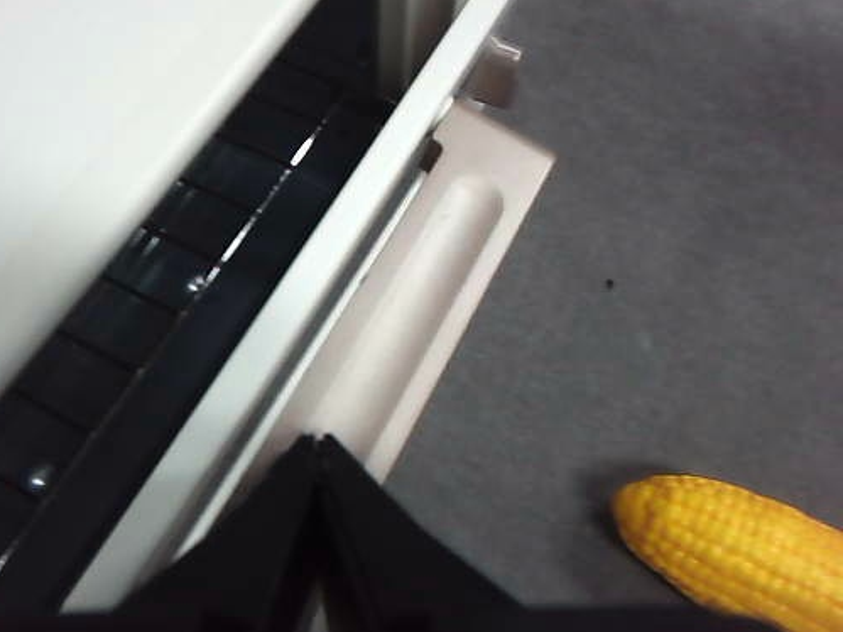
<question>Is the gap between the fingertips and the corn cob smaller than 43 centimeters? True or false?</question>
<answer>true</answer>
